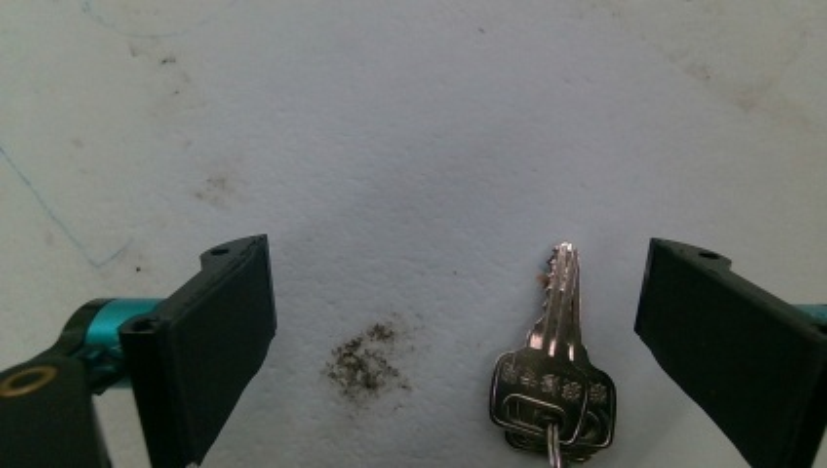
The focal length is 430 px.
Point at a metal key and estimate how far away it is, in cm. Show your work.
Position in the image: (539, 383)
Edges: (530, 435), (568, 244)
Size in pixels = sqrt((568 - 530)^2 + (435 - 244)^2) = 195 px
Physical size ≈ 5.3 cm
Distance from the camera = focal length * physical size / size in pixels = 430 * 5.3 / 195 = 11.7 cm
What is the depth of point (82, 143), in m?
0.14
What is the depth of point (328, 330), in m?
0.12
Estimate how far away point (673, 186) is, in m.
0.13
